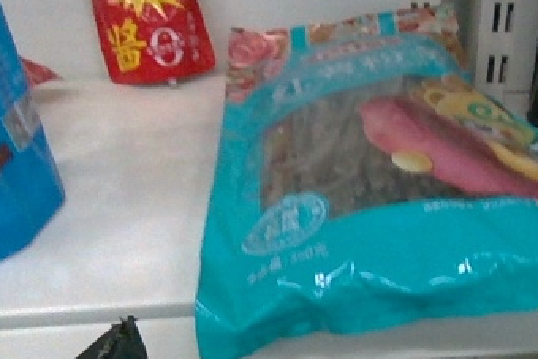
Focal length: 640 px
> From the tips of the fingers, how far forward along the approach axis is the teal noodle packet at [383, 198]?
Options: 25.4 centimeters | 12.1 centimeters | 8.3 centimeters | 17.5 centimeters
17.5 centimeters
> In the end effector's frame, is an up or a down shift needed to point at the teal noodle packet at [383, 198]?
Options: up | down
down
